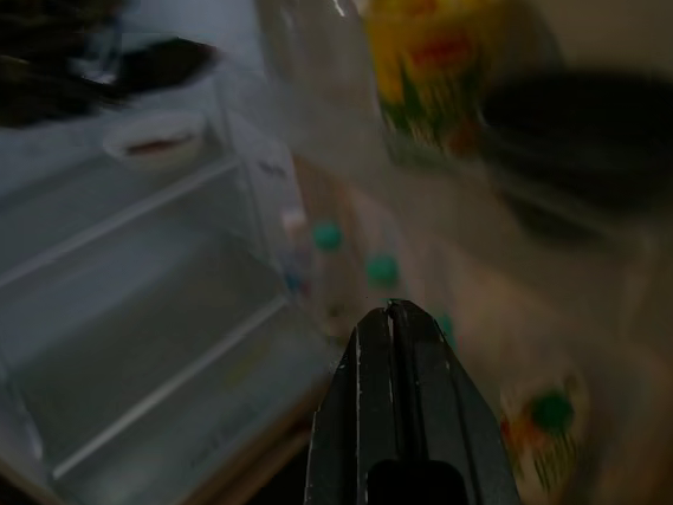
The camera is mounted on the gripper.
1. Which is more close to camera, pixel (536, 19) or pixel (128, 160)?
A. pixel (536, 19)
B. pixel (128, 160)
A
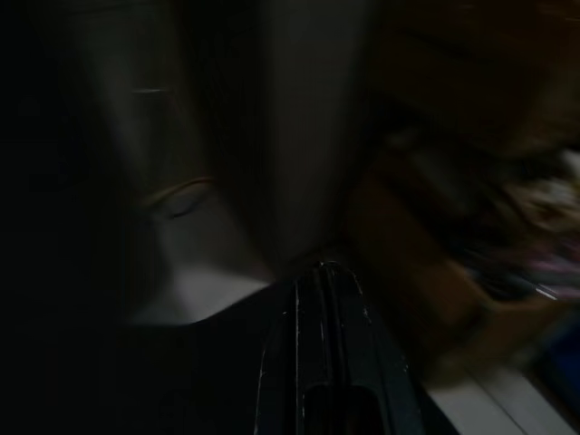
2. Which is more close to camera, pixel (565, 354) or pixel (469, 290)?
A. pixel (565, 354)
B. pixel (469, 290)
B
